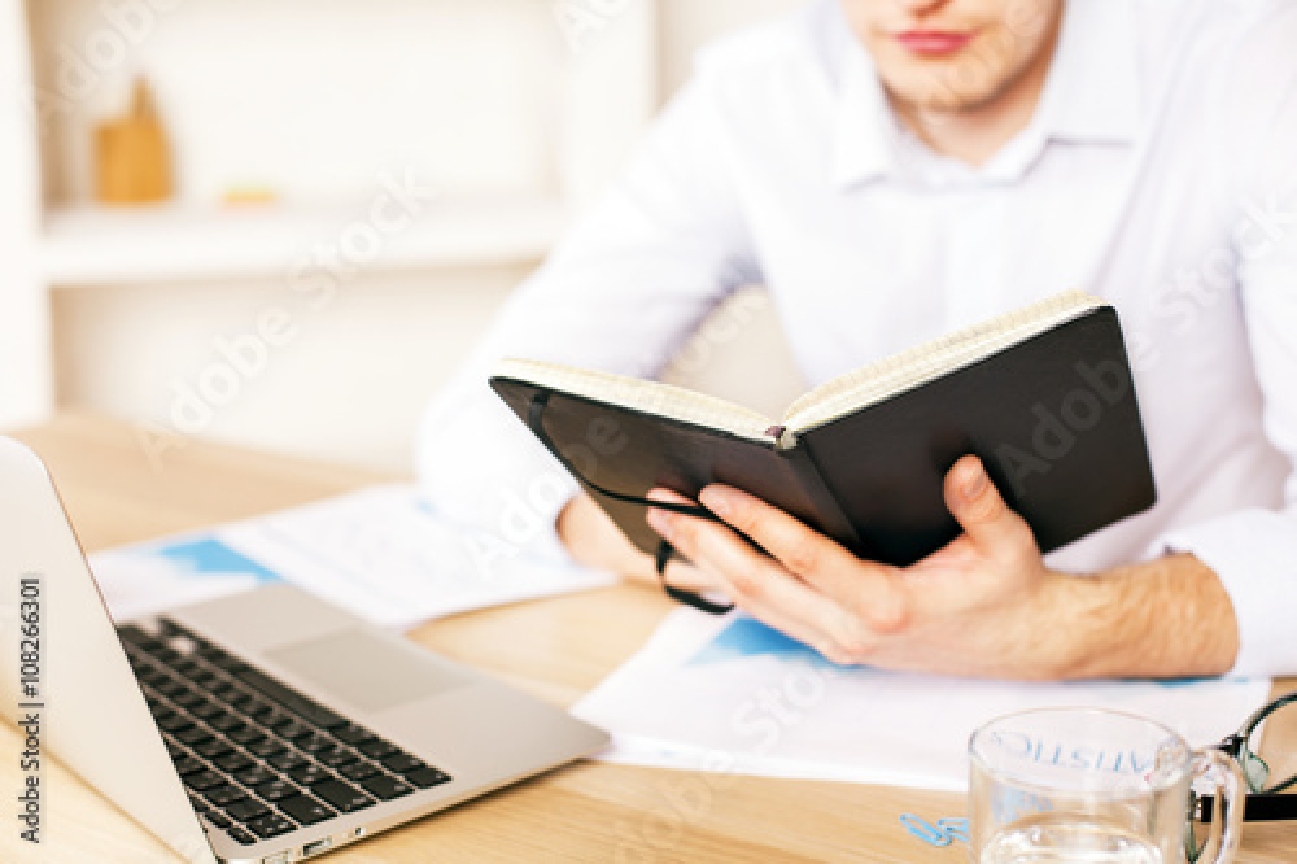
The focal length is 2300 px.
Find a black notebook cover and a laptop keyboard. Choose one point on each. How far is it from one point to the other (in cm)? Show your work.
Black notebook cover: at (891, 447), depth: about 90.6 cm
Laptop keyboard: at (260, 740), depth: about 91.9 cm
Offset across the image: about 27.6 cm
Depth offset = 91.9 - 90.6 = 1.3 cm
Distance = sqrt(offset across the image^2 + depth offset^2) = sqrt(27.6^2 + 1.3^2) = 27.6 cm
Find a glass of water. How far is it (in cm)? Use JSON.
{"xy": [1093, 790], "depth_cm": 75.4}
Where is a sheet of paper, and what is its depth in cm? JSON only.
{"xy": [844, 709], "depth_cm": 97.3}
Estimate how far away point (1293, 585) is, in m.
1.020
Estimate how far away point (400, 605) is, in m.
1.106
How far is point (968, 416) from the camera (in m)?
0.907
